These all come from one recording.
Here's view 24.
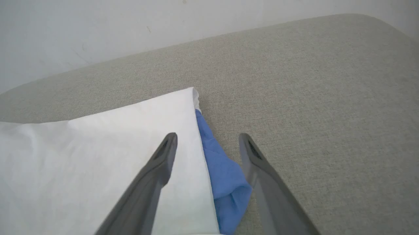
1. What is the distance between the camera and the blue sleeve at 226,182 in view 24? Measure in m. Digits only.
0.156
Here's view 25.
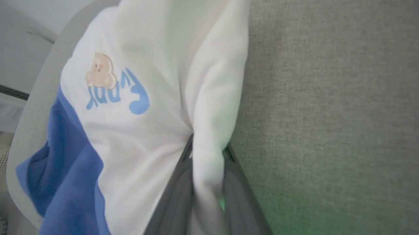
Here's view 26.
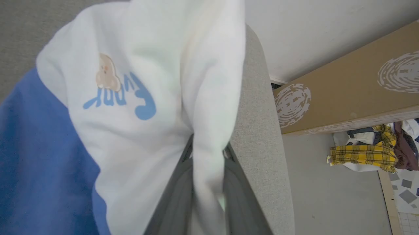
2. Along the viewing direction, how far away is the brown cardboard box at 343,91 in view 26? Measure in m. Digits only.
0.573
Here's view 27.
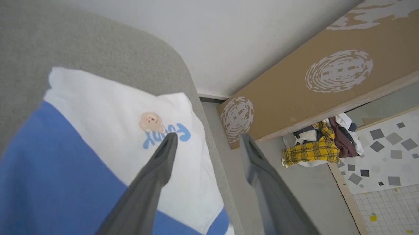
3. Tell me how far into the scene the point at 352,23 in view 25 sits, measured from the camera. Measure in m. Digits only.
0.097
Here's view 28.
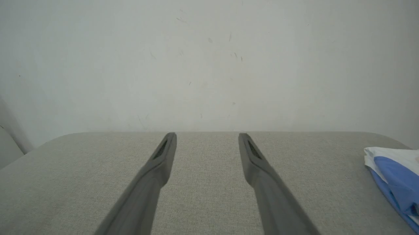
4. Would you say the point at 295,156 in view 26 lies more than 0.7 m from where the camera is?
Yes
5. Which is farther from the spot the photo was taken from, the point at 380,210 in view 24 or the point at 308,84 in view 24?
point at 308,84 in view 24
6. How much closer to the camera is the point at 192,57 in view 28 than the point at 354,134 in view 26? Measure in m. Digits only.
0.385
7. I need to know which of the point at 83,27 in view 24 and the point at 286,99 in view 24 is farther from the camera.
point at 83,27 in view 24
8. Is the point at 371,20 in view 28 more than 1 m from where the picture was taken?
No
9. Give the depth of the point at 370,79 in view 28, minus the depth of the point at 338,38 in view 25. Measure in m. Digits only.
0.395
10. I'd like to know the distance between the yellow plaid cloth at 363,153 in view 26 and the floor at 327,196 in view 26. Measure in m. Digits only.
0.321
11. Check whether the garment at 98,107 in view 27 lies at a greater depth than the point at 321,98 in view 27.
No
